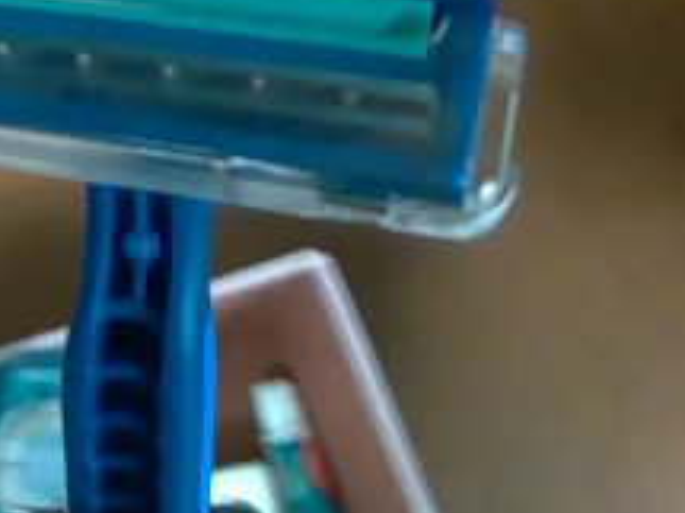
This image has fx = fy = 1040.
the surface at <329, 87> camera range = 2.7 inches
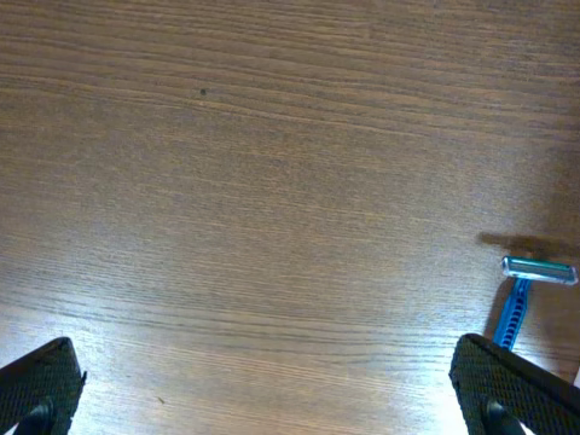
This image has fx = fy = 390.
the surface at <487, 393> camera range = 3.3 inches
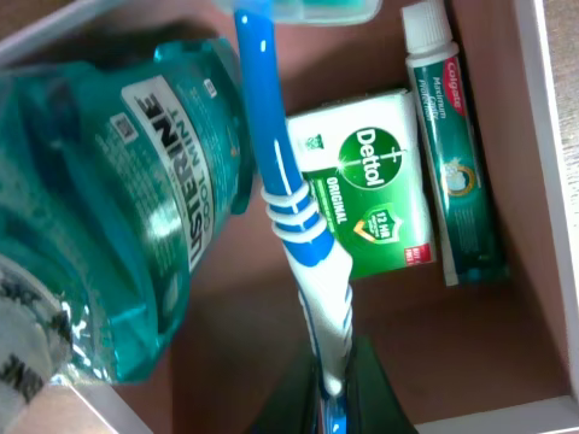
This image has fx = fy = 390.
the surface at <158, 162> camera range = 4.1 inches
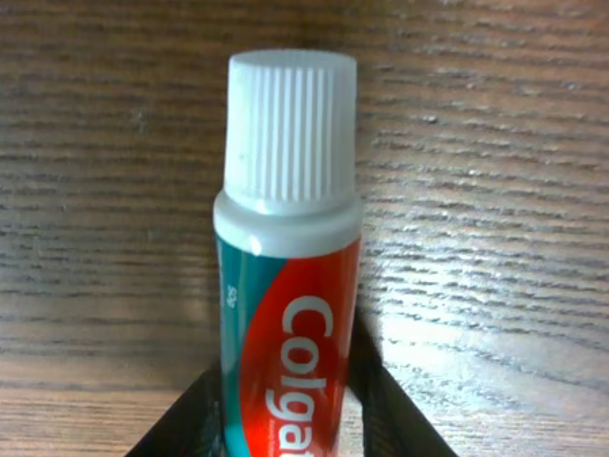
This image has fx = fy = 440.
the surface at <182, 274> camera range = 3.3 inches
